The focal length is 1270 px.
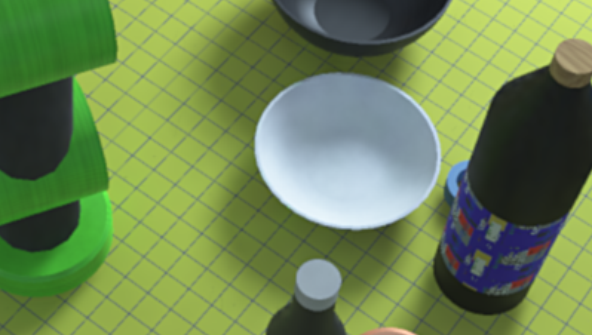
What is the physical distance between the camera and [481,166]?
958 millimetres

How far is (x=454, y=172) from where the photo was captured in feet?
3.80

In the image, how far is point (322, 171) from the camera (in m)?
1.17

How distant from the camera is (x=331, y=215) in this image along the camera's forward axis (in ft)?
3.73

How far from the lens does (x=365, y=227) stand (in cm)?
109.6

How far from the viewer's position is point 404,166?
1.17 metres

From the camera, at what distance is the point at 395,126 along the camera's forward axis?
3.888ft

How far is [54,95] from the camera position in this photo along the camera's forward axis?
0.84 metres
